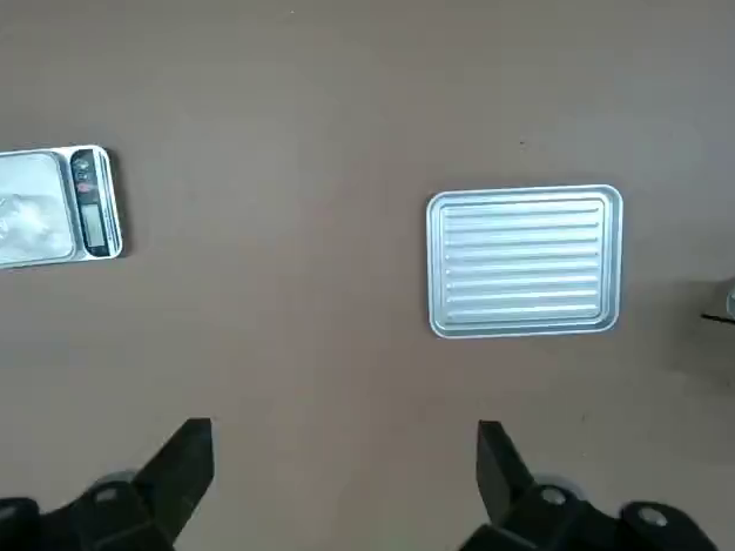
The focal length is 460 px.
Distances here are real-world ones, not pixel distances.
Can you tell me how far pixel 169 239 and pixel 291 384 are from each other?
26.3 centimetres

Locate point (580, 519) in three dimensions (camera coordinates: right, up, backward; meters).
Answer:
(0.043, -0.049, -0.090)

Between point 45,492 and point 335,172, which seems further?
point 45,492

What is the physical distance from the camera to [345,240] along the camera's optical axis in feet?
2.02

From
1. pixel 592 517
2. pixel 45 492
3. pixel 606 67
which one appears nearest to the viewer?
pixel 592 517

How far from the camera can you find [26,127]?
1.980 feet

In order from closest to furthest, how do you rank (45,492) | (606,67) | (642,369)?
(606,67)
(642,369)
(45,492)

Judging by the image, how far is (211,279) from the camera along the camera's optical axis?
0.63 m

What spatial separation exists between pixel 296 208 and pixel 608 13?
1.528 feet

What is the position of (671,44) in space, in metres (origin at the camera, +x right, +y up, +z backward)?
(0.383, 0.292, -0.570)

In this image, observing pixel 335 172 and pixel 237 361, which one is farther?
pixel 237 361

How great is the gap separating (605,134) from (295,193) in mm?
413

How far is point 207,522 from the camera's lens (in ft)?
2.25

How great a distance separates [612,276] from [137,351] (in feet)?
2.19

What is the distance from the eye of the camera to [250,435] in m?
0.66

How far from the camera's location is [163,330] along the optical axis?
64.1cm

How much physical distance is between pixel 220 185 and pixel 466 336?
0.39 m

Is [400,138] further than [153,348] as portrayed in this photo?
No

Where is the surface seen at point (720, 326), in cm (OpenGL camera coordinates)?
(49.1, -7.0, -62.3)

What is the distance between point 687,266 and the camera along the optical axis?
61.2 centimetres

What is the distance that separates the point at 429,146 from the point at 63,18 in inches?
19.42

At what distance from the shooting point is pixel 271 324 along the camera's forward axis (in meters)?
0.64

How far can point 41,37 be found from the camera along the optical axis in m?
0.59
